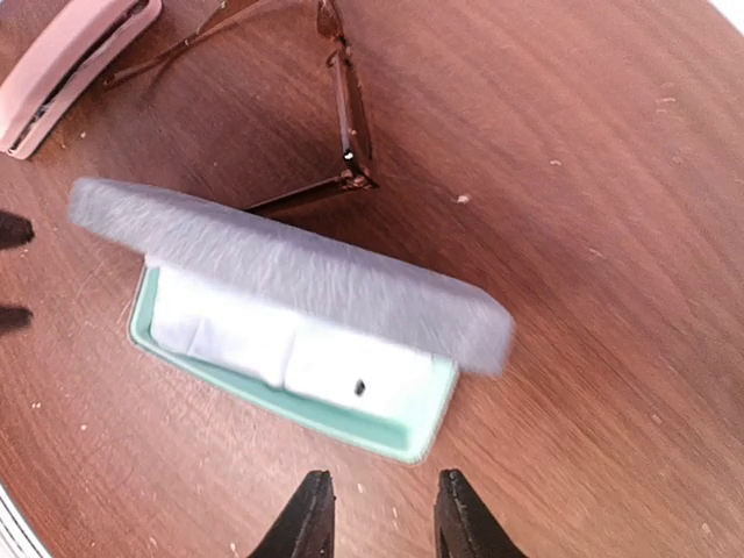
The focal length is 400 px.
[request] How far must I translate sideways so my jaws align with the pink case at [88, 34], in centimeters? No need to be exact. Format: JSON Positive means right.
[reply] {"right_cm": -19}
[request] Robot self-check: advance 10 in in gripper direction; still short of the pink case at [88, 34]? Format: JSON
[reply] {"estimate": false}
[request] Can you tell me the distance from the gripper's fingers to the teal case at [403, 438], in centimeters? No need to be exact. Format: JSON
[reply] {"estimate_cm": 8}
